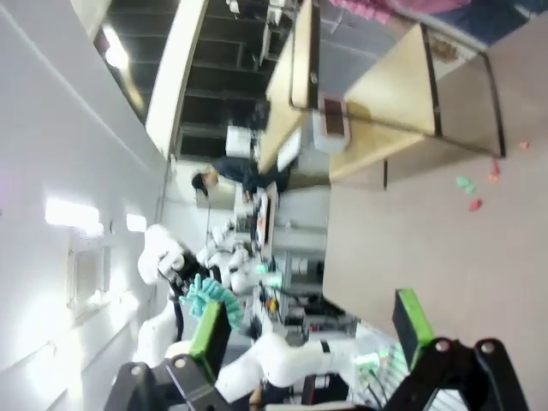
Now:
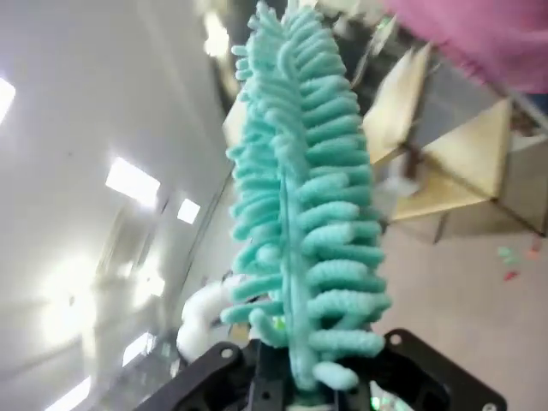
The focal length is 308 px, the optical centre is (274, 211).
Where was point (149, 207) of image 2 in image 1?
[96, 233]
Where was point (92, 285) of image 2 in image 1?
[68, 328]
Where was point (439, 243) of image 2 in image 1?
[390, 187]
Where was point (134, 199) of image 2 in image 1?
[80, 228]
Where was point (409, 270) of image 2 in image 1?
[365, 223]
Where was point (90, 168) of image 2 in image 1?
[26, 212]
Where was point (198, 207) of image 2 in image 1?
[144, 218]
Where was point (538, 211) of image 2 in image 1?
[487, 131]
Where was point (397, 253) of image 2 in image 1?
[348, 208]
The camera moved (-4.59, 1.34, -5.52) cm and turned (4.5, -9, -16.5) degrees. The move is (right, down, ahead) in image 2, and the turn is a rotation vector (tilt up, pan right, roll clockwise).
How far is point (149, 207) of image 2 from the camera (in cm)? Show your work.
In image 1: (96, 233)
Lens distortion: too large to triangulate
Depth by eye ≈ 306.3 cm
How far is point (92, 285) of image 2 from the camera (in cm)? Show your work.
In image 1: (68, 328)
Lens distortion: too large to triangulate
Depth by eye ≈ 243.5 cm
